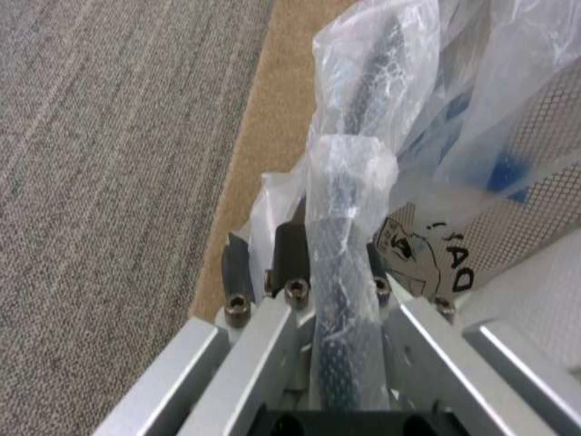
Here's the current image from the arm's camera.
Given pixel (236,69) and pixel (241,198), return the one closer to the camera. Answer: Pixel (241,198)
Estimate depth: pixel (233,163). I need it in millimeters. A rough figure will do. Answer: ~424 mm
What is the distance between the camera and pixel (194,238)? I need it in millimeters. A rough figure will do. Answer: ~389 mm
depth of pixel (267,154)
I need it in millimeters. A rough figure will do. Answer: ~438 mm
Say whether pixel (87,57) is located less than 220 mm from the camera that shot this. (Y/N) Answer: N
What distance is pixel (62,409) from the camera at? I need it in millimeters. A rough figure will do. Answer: ~307 mm
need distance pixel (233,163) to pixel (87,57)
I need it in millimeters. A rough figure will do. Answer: ~251 mm
